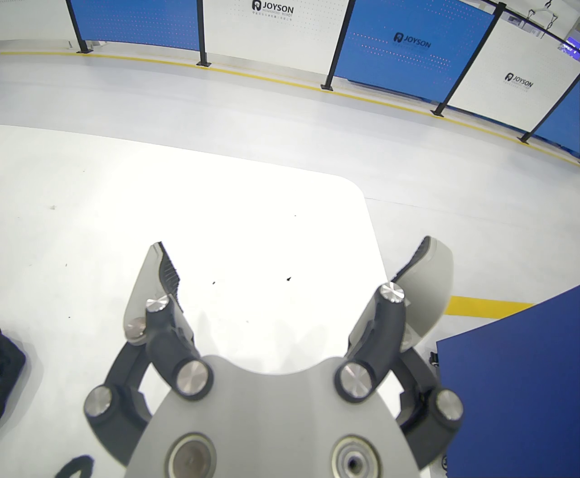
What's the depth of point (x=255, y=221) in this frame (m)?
0.331 m
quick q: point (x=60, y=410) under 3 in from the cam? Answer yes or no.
no
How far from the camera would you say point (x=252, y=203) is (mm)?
353 mm
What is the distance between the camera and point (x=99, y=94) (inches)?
68.2 in
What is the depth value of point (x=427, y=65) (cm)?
222.4 cm
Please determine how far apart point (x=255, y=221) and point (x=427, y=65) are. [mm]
3118 mm
